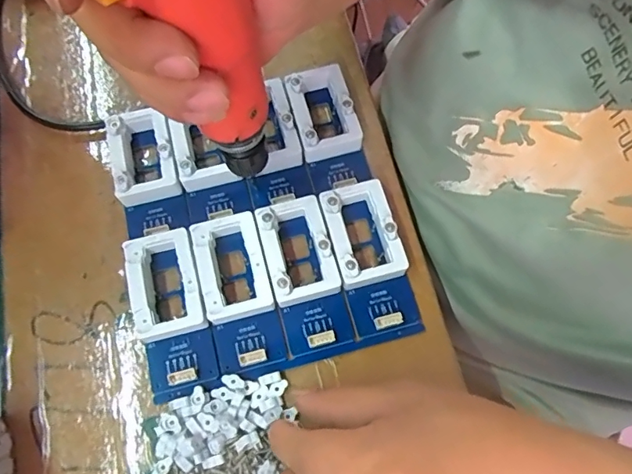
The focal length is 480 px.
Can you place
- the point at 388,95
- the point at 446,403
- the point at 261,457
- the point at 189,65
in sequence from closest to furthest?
the point at 189,65 < the point at 446,403 < the point at 261,457 < the point at 388,95

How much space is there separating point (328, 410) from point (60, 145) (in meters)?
0.248

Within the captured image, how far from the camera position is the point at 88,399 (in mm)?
273

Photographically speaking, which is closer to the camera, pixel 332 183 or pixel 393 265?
pixel 393 265

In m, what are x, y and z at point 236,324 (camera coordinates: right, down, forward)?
(-0.048, 0.052, 0.286)

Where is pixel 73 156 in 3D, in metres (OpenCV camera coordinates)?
(-0.165, -0.055, 0.320)

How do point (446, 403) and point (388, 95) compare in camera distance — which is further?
point (388, 95)

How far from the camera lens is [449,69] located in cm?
29.6

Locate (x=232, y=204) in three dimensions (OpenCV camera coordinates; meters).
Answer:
(-0.055, -0.021, 0.310)

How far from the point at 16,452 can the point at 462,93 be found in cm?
33.1

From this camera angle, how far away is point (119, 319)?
0.290 m

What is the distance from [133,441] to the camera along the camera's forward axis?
0.266 meters

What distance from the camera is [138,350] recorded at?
0.929ft

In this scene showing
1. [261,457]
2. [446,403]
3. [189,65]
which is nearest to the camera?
[189,65]

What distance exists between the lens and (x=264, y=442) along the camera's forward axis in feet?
0.863

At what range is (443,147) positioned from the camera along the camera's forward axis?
0.973 feet

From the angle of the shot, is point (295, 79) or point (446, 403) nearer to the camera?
point (446, 403)

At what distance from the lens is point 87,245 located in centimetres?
30.6

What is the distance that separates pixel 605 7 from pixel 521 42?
4.3cm

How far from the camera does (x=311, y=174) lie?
32.0 cm

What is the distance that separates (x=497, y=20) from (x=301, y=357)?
0.225 meters

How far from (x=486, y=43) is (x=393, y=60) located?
10.6 centimetres

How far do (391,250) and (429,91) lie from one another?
10.7 cm
